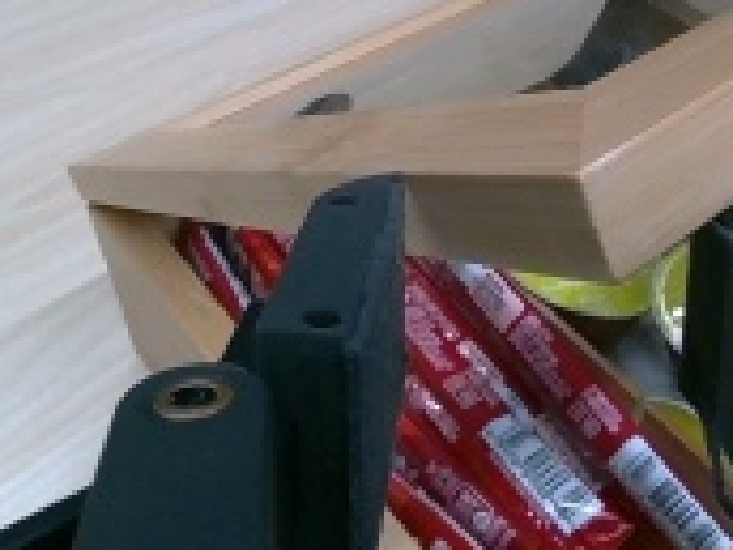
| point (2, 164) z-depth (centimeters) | 40.4 |
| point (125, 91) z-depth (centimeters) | 43.4 |
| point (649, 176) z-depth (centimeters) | 9.4 |
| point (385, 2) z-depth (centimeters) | 47.7 |
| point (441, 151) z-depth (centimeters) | 12.6 |
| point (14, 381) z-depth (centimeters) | 33.3 |
